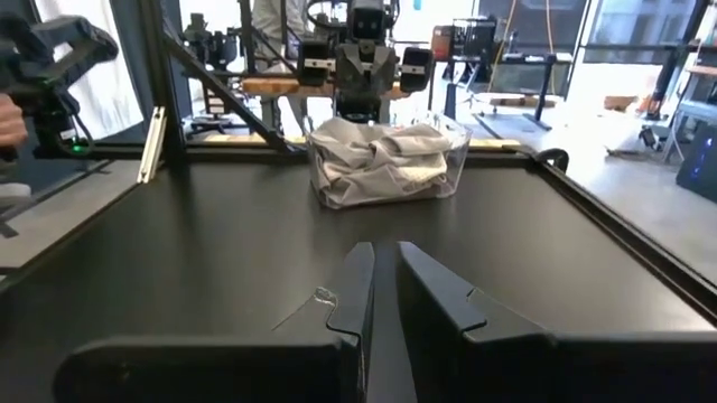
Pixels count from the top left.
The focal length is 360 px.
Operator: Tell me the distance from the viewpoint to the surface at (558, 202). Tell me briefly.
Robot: 60.2cm, roughly.
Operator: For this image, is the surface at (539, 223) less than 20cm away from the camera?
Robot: No
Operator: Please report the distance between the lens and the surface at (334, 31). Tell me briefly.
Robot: Approximately 54.0cm.
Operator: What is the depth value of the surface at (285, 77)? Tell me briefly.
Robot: It's roughly 184.4cm from the lens.
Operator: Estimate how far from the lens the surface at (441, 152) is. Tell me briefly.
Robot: That's 60.4cm.
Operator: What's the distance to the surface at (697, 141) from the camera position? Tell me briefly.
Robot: About 283.0cm.
